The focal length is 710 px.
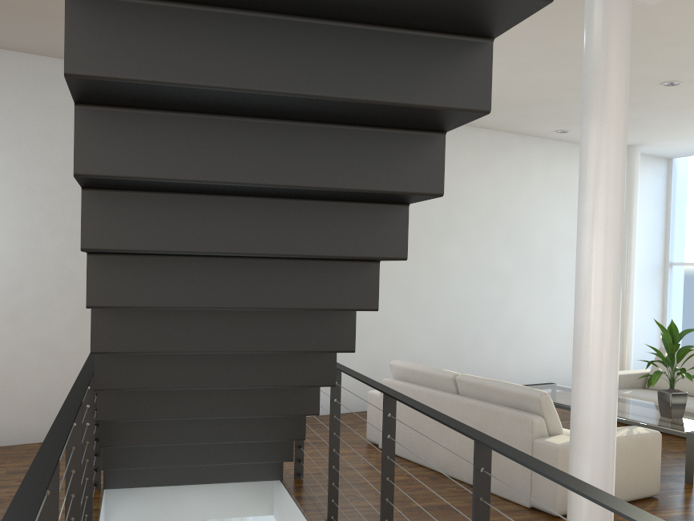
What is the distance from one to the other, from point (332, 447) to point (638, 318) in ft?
17.7

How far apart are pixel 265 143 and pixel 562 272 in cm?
565

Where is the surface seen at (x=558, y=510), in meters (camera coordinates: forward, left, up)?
(3.27, -0.97, -1.15)

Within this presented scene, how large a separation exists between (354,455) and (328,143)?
9.53 feet

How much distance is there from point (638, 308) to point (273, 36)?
689cm

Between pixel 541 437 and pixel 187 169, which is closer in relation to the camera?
pixel 187 169

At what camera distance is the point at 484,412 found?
368cm

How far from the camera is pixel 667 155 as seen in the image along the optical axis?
7544 millimetres

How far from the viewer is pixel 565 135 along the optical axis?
6615 mm

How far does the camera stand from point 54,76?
441 cm

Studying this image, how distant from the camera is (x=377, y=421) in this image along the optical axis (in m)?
4.52

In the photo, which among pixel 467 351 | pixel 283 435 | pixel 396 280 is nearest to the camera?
pixel 283 435

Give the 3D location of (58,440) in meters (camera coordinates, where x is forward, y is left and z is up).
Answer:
(1.64, 0.68, -0.42)

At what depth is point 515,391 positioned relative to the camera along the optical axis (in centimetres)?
358

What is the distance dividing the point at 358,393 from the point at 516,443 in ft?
7.50

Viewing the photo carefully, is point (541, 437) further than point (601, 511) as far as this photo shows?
Yes

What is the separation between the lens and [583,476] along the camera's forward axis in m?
2.38

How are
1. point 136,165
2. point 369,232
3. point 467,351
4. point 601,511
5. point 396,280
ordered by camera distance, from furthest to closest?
point 467,351
point 396,280
point 601,511
point 369,232
point 136,165

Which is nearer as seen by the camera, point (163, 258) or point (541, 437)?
point (163, 258)

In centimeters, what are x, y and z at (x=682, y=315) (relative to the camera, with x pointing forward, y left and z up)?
(762, -354, -58)

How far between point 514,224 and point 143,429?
438cm

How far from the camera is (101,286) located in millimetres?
2099

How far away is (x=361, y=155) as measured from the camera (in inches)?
71.6
